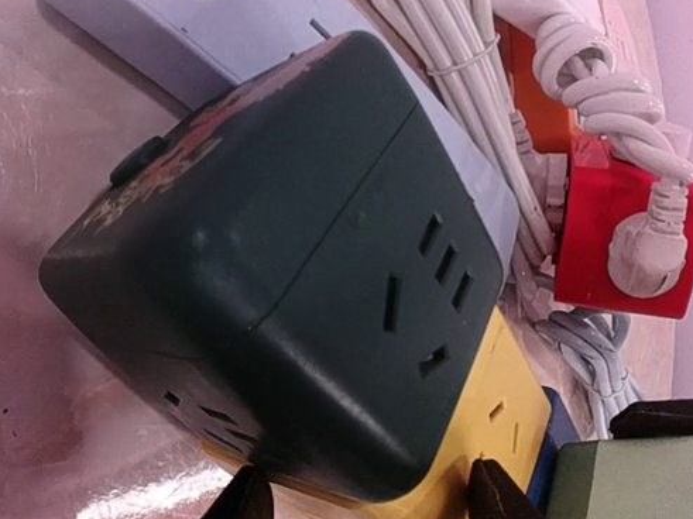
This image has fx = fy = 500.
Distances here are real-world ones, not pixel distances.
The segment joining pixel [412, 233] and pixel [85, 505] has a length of 10.2 cm.
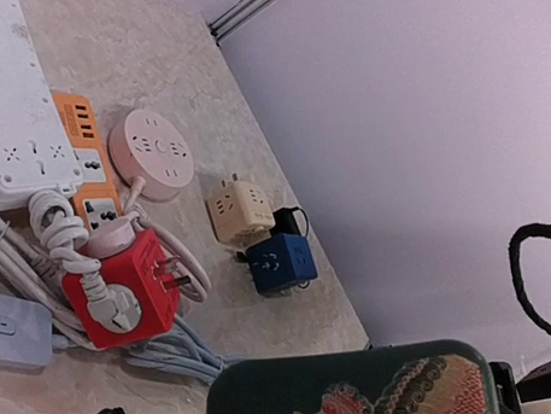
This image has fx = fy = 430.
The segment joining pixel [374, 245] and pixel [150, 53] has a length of 50.9 cm.
